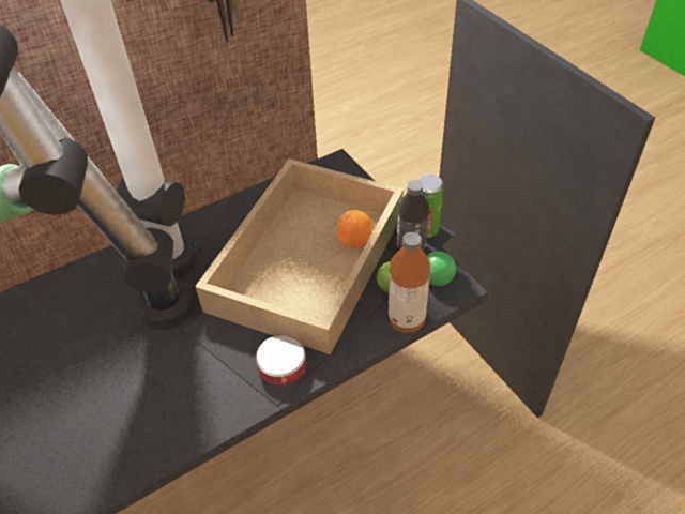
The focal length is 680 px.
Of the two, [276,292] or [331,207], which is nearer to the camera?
[276,292]

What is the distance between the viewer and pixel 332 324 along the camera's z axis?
1173mm

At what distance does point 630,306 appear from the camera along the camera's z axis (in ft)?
7.427

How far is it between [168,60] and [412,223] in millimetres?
595

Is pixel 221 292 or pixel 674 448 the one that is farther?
pixel 674 448

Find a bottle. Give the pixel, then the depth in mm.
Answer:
[413, 213], 1264 mm

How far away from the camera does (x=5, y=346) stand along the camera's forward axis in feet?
4.111

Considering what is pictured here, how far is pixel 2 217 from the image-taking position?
1.007 meters

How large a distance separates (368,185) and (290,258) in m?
0.221

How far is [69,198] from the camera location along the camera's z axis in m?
0.959

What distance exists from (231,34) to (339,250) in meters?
0.488

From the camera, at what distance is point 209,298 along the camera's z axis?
1.241 metres

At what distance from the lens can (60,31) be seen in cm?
123.7

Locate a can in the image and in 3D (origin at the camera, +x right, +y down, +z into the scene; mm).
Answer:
[280, 360], at (-105, 177, 1167)

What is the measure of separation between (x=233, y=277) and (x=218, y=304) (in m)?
0.104

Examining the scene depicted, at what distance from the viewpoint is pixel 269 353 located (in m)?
1.177

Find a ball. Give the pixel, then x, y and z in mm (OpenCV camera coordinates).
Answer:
(441, 268), at (186, 21, 1266)

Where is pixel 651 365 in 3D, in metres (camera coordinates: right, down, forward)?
(0.978, 0.344, 2.107)

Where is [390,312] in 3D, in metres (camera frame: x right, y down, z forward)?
(0.087, 0.100, 1.234)

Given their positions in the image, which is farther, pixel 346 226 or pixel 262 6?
pixel 262 6
